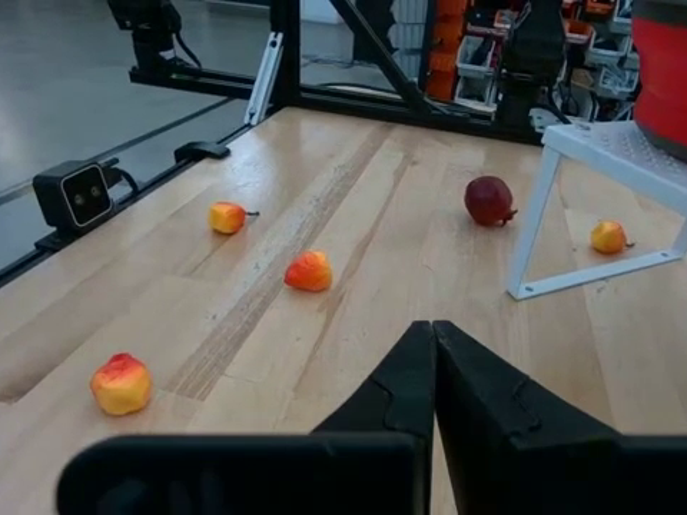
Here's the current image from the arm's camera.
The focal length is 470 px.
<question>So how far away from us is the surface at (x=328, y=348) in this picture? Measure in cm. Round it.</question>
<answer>About 31 centimeters</answer>
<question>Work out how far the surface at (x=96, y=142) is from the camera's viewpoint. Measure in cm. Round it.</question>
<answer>About 276 centimeters</answer>
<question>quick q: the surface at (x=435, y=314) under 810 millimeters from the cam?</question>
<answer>Yes</answer>
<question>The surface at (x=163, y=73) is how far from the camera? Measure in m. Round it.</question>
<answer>About 0.81 meters</answer>
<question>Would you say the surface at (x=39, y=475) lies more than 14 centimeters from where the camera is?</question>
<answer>Yes</answer>
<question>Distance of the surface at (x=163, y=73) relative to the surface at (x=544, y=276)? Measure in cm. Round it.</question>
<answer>About 72 centimeters</answer>
